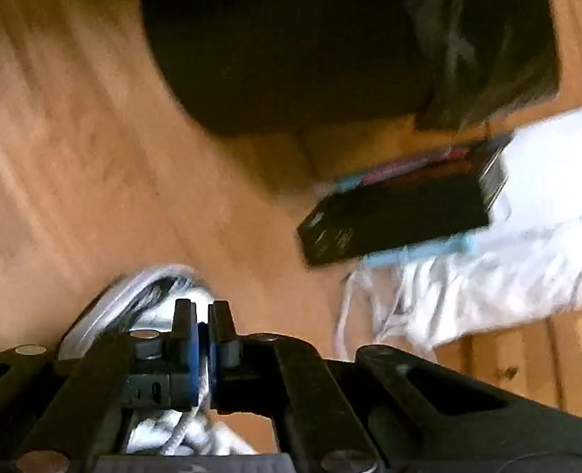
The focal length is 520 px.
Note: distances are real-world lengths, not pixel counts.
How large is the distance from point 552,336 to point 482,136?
0.73 m

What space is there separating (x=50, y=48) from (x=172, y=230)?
16.4 centimetres

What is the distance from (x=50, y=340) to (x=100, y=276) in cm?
6.0

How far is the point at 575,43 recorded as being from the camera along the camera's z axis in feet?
1.78

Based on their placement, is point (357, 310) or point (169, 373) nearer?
point (169, 373)

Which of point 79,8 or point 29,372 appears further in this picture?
point 79,8

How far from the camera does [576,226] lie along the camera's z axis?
97.4cm

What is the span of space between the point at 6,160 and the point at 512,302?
952mm

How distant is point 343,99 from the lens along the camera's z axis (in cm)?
40.7

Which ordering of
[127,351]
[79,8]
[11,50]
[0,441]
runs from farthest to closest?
[79,8] > [11,50] > [127,351] > [0,441]

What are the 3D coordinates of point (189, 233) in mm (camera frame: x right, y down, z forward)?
(-81, -2, 416)

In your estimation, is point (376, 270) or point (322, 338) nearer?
point (322, 338)

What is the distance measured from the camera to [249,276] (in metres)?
0.50

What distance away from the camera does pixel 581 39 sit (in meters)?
0.54

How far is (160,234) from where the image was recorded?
1.246 ft

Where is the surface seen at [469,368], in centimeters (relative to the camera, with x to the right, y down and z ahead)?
(43.8, 32.2, 118.9)

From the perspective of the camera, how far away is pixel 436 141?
656 millimetres

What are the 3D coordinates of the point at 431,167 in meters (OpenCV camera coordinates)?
(0.179, -0.083, 0.641)

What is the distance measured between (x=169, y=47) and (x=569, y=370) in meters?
1.08

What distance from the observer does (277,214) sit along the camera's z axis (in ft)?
1.92

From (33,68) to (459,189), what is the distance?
0.44 m

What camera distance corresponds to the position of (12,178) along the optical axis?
0.26m

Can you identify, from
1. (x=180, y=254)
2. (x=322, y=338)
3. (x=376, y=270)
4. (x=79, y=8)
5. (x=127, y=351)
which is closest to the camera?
(x=127, y=351)
